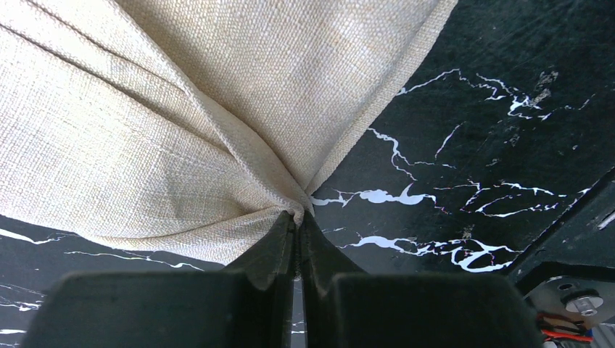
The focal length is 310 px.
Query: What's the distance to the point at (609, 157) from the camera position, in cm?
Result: roughly 12.4 centimetres
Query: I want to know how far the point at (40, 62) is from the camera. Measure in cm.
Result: roughly 10.0 centimetres
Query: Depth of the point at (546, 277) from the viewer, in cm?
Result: roughly 18.2 centimetres
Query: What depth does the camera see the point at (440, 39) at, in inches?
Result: roughly 3.8 inches
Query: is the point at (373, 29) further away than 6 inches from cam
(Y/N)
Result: N
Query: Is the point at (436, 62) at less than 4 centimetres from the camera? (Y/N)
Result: N
